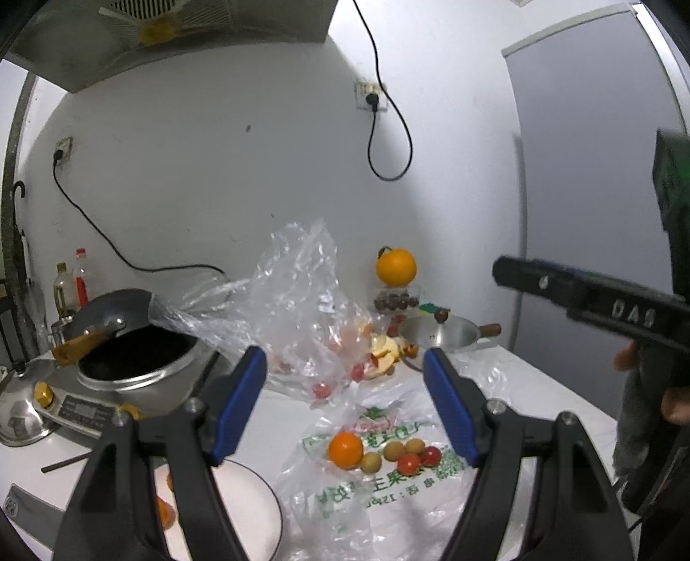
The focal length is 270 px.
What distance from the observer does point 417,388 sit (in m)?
0.343

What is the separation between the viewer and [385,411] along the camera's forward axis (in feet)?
1.099

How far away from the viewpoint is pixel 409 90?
2.142ft

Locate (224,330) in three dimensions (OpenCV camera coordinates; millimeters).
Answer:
(-212, 88, 443)

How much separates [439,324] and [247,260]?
1.561ft

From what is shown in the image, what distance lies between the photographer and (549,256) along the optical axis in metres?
0.529

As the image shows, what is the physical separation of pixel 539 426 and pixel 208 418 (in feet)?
0.351

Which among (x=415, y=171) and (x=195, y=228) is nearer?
(x=195, y=228)

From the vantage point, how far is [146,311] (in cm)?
41.5

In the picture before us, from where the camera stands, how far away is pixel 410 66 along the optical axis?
63.5 centimetres

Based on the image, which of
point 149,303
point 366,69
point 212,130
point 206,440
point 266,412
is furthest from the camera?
point 366,69

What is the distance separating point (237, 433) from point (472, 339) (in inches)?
19.65

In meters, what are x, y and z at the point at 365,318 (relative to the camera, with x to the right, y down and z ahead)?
(0.042, 0.079, 0.565)

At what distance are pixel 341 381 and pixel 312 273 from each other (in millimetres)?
179

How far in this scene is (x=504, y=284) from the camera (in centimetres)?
14.1

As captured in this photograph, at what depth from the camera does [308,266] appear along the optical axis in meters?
0.425

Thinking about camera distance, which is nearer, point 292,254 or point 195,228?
point 292,254
